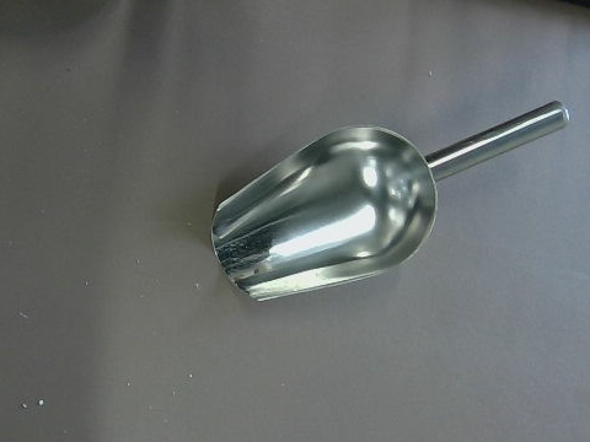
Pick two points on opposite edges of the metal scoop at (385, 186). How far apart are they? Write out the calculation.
Physical size ~ 20.0 cm
Edge pixels: (228, 274), (492, 127)
Apparent size = sqrt((492 - 228)**2 + (274 - 127)**2) = 302 px
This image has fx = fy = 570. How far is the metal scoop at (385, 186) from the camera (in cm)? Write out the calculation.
Distance from the camera = focal length * physical size / apparent size = 570 * 20.0 / 302 = 37.7 cm
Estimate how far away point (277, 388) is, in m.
0.401
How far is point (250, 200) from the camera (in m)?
0.377
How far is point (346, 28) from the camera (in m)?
0.403
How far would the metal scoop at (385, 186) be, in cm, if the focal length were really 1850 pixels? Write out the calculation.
Distance from the camera = focal length * physical size / apparent size = 1850 * 20.0 / 302 = 122.5 cm
